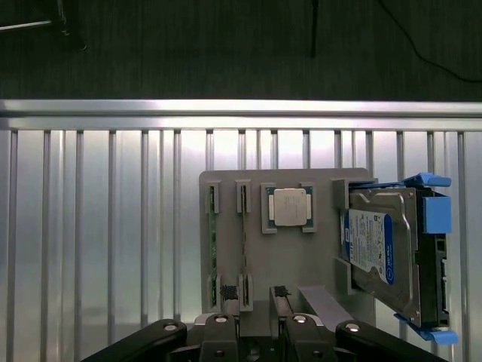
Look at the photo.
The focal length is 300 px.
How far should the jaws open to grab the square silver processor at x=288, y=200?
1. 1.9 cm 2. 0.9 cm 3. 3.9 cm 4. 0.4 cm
3
